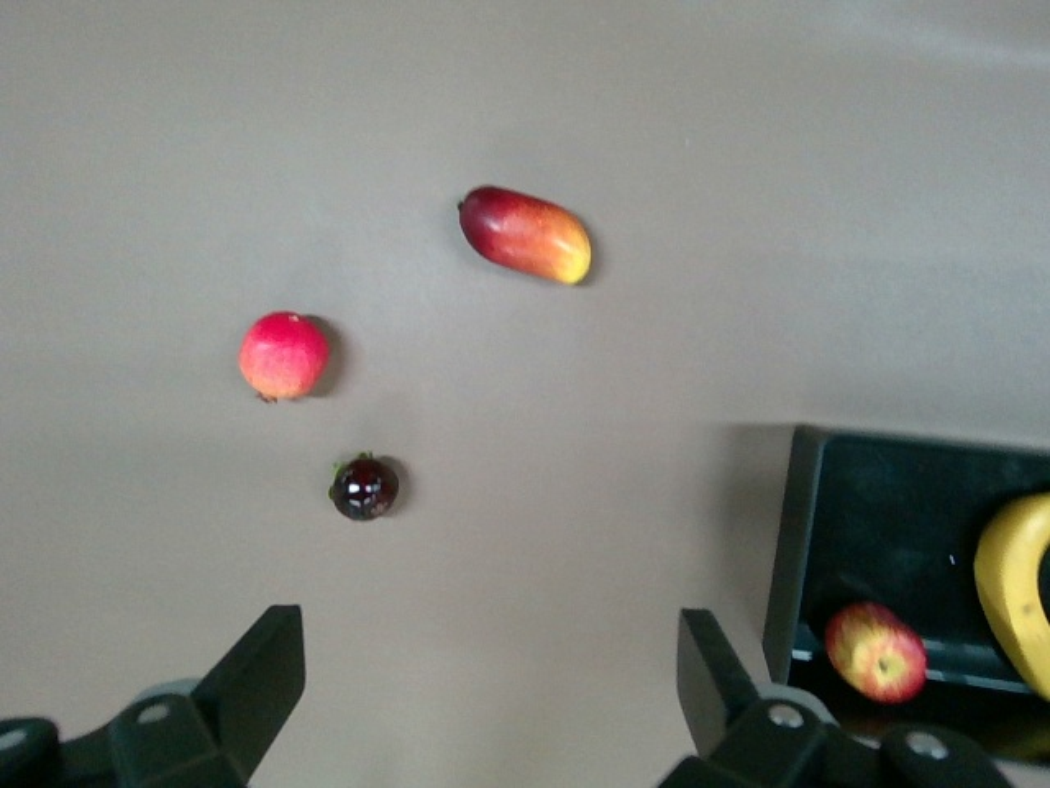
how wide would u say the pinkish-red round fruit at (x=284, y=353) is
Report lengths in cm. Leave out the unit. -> 7.8
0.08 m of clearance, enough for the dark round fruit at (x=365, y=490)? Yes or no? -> Yes
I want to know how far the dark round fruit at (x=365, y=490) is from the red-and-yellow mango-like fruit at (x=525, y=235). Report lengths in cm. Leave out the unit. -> 26.9
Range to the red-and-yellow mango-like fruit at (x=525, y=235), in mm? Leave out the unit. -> 528
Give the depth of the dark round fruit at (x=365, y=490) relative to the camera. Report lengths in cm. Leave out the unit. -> 58.2
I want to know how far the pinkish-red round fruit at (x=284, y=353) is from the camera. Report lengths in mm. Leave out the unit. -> 555
